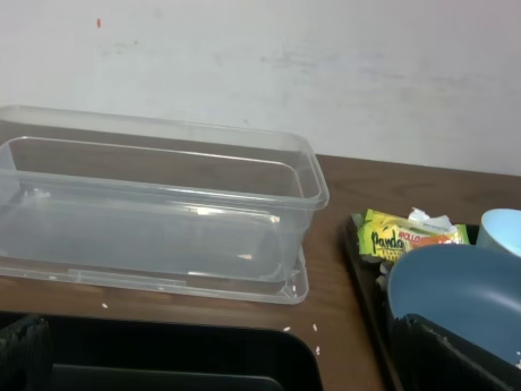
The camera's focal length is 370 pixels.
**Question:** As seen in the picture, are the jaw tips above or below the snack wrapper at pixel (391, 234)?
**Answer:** Below

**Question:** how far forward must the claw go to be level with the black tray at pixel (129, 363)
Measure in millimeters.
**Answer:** 110 millimeters

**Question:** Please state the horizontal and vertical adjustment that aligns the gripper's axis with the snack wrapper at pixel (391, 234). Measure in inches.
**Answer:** 6.4 inches to the right, then 4.2 inches down

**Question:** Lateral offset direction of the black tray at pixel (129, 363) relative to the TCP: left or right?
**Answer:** Left

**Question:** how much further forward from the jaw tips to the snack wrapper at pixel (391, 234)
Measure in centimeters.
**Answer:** 23.2 centimeters

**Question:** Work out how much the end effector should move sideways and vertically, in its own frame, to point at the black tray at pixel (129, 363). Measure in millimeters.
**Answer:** 63 millimeters to the left, then 140 millimeters down

